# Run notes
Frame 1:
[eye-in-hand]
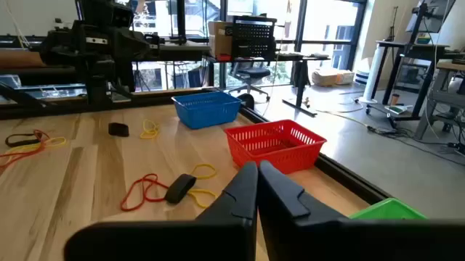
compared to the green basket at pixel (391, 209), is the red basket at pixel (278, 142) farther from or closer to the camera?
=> Farther
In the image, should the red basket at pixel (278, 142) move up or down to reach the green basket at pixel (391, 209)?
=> Down
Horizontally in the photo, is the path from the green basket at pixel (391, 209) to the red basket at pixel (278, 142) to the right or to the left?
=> Left
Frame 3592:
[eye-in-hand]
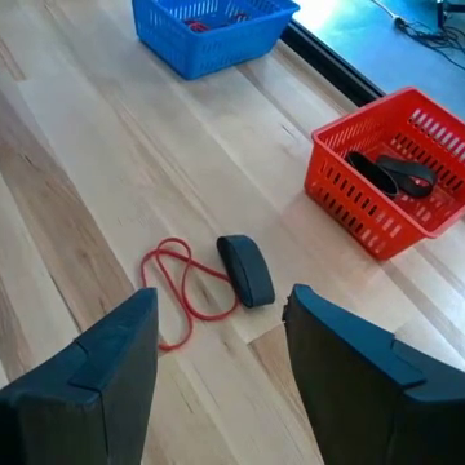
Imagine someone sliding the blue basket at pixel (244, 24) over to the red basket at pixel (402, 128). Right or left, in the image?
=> Right
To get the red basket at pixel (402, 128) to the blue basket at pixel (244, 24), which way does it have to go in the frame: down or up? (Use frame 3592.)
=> Up
